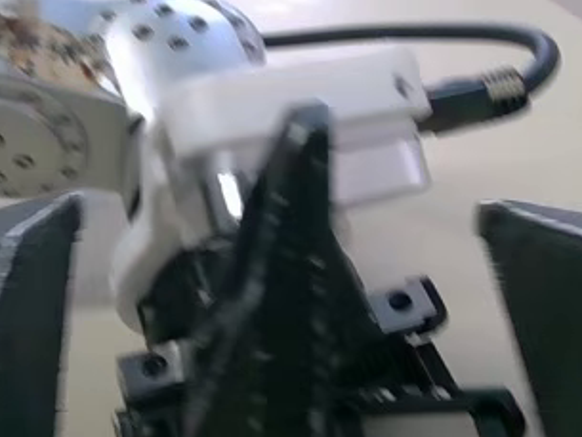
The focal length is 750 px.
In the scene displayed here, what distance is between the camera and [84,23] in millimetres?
206

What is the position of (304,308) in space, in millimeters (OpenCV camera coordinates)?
(1, 9, 79)

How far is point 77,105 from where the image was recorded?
0.195 metres

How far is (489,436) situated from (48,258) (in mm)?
77

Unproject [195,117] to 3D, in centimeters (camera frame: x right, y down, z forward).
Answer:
(-1.7, -1.8, 12.9)

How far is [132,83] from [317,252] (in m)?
0.133

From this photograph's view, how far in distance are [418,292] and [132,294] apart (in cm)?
6.5

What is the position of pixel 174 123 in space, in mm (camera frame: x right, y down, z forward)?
(-21, -17, 131)

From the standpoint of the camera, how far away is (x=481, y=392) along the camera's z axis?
0.133 metres

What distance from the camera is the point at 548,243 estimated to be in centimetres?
9.1

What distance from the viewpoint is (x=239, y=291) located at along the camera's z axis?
0.080 meters

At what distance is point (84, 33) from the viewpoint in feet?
0.670

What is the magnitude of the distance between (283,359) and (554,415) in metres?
0.036

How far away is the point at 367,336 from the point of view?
0.504 ft

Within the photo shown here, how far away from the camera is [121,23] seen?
8.05 inches

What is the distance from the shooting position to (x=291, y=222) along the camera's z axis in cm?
7.6

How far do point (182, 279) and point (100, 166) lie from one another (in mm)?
68
